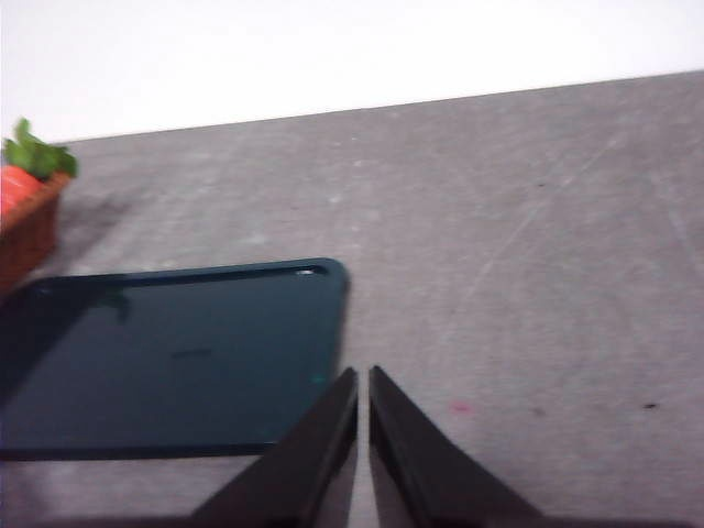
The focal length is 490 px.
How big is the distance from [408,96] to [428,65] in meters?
0.046

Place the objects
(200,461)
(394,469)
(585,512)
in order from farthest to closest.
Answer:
(200,461)
(585,512)
(394,469)

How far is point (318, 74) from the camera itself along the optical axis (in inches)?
26.16

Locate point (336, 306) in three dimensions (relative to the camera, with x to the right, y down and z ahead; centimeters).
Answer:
(-1.6, 2.9, 32.5)

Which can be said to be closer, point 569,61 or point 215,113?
point 569,61

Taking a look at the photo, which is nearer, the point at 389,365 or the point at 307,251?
the point at 389,365

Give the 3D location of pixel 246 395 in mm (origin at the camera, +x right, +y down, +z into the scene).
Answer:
(-63, 73, 274)

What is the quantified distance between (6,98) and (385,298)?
0.709 metres

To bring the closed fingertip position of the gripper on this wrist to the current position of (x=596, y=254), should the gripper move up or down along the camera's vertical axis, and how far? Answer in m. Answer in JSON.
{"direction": "up", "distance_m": 0.035}

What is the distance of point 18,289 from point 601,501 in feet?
1.396

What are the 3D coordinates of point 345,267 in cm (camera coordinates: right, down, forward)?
(-1.1, 0.4, 36.8)

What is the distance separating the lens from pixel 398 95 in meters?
0.671

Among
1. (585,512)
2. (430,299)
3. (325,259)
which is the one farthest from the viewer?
(325,259)

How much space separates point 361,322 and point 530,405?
0.370 feet

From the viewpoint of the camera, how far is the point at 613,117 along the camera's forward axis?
0.534 meters

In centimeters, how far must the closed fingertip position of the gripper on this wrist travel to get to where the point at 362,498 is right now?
12.1

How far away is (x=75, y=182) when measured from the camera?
60.7 cm

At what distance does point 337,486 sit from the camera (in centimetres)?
8.5

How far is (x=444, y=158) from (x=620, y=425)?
1.094 ft

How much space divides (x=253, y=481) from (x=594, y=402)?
0.708 ft

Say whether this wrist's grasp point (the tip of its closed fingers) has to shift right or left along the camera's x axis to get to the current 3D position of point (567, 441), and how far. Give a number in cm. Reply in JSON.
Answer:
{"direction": "right", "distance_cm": 9.3}

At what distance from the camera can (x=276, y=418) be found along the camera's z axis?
10.10 inches

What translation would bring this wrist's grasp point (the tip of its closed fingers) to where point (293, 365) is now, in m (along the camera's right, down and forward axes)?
(-0.040, 0.030, 0.164)

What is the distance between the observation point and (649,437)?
8.77 inches

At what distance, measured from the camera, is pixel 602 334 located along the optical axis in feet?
0.910

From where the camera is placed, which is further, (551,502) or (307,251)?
(307,251)

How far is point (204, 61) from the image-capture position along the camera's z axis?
0.667m
